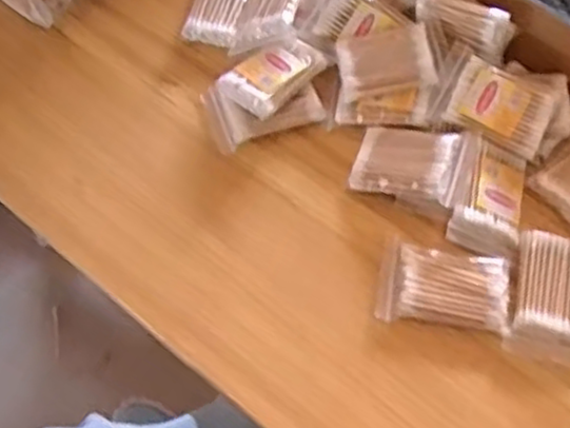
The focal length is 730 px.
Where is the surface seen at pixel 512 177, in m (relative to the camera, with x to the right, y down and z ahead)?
(0.174, -0.028, 0.555)

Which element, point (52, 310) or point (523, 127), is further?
point (52, 310)

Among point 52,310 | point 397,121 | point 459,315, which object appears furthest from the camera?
point 52,310

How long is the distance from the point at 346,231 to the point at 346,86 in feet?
0.377

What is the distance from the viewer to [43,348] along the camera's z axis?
1107mm

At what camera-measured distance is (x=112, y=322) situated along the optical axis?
1086 mm

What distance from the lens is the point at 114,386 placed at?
3.550 feet

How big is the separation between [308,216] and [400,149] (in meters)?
0.088

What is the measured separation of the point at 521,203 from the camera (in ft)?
1.855

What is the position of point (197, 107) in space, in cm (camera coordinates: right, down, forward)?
(-7.2, -8.8, 59.7)

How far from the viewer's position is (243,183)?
579mm

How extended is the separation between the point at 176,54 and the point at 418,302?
28.9 cm

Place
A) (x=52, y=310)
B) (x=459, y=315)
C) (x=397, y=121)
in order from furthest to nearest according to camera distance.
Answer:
(x=52, y=310)
(x=397, y=121)
(x=459, y=315)

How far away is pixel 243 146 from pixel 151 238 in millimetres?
103

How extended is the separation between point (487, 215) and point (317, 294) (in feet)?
0.446

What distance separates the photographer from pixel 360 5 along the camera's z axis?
0.584m

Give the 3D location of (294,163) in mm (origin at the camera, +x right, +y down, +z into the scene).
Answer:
(8, -40, 581)

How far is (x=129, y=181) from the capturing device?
0.583m

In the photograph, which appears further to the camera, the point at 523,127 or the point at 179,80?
the point at 179,80

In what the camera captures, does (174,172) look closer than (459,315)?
No

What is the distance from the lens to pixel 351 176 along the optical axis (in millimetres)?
561

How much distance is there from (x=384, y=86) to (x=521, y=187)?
0.131m

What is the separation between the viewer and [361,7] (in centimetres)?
58.5
